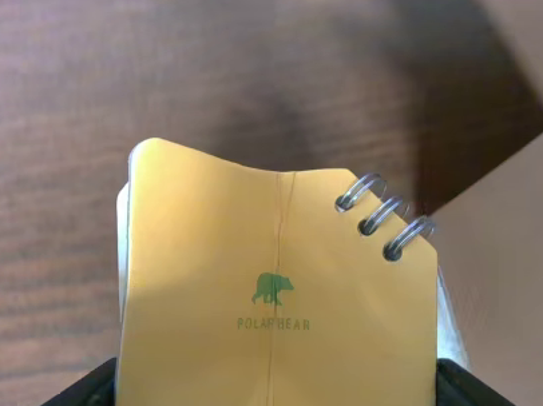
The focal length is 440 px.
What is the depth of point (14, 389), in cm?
17.0
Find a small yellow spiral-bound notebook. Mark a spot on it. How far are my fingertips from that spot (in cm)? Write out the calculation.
Where the fingertips would meet: pixel (273, 382), depth ≈ 9.5 cm
Small yellow spiral-bound notebook: pixel (274, 309), depth ≈ 8.5 cm
Ahead = object depth - fingertip depth = 8.5 - 9.5 = -1.0 cm
Right of the fingertips ≈ 0.0 cm
Down from the fingertips ≈ -1.8 cm
Straight-line distance = sqrt(ahead^2 + right^2 + down^2) = sqrt((-1.0)^2 + 0.0^2 + (-1.8)^2) = 2.1 cm
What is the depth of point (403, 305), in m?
0.087
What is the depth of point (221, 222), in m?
0.087
